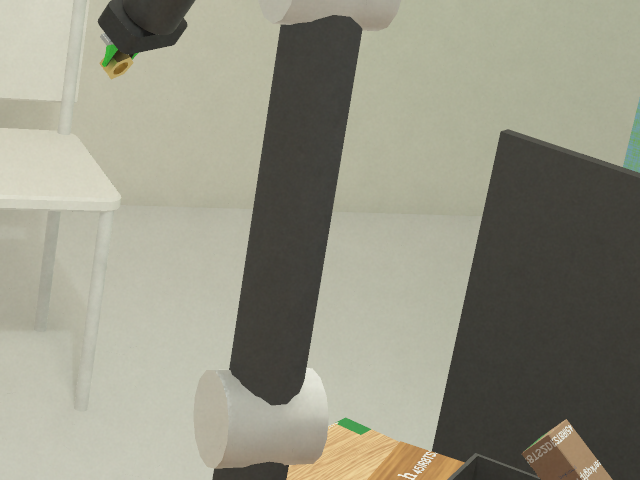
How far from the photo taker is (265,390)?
1.423 meters

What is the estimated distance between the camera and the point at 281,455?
4.733 ft

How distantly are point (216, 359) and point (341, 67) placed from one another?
2.367 metres

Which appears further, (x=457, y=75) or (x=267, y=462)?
(x=457, y=75)

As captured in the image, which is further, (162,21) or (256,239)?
(162,21)

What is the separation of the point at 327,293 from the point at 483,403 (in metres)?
2.084

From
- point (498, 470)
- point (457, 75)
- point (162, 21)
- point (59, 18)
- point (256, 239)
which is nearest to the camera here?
point (256, 239)

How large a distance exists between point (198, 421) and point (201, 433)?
0.013 metres

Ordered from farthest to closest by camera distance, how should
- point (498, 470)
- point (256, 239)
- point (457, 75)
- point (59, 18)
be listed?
point (457, 75) > point (59, 18) > point (498, 470) > point (256, 239)

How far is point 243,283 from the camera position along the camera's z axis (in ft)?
4.665

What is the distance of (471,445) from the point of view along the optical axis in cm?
209.5

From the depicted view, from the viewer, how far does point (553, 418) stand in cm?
202.1

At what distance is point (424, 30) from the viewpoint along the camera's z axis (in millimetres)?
4643

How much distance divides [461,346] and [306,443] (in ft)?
2.167

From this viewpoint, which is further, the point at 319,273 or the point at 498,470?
the point at 498,470

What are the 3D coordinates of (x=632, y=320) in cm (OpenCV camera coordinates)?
(36.8, 9.5, 193.5)

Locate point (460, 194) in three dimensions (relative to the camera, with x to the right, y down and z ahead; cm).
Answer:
(41.9, -13.6, 489.6)

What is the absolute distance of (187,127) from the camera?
4489 millimetres

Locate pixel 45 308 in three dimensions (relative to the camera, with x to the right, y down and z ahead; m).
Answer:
(-0.605, 0.151, 3.622)

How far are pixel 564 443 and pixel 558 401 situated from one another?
0.534 metres

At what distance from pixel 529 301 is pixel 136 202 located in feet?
8.624

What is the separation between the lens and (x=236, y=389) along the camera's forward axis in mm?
1423

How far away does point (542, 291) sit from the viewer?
1995mm
